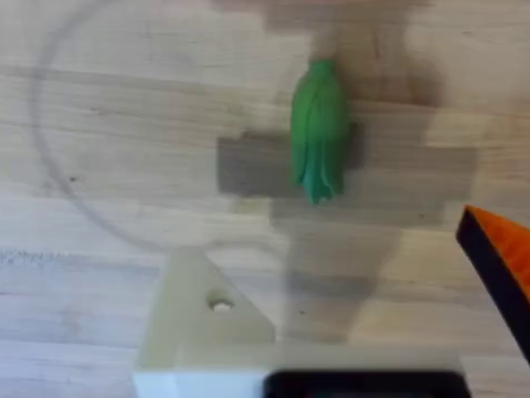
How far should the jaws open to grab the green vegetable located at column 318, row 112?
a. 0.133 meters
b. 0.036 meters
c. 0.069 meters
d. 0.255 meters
b. 0.036 meters
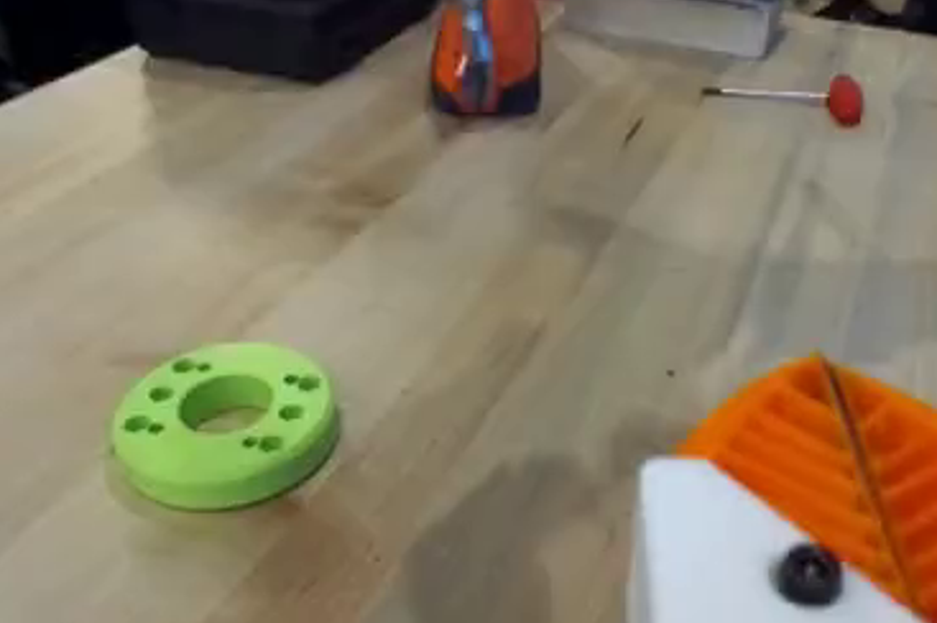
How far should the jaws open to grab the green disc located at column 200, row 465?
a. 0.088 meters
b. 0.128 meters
a. 0.088 meters
